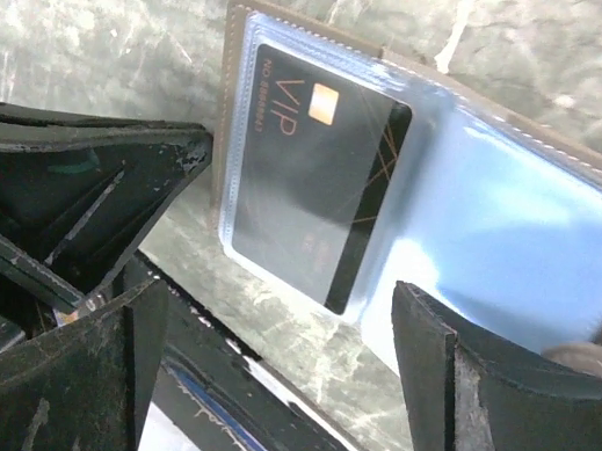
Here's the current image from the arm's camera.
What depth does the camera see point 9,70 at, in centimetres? 30.6
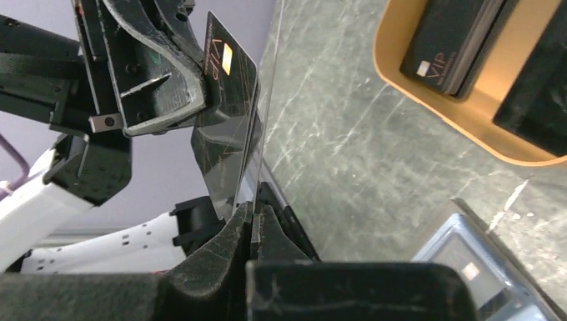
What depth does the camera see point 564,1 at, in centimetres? 21.9
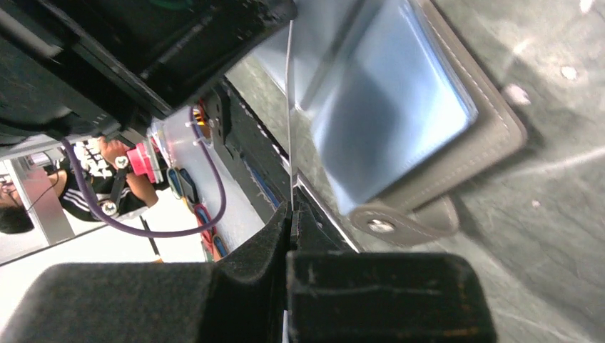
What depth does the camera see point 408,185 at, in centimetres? 13.0
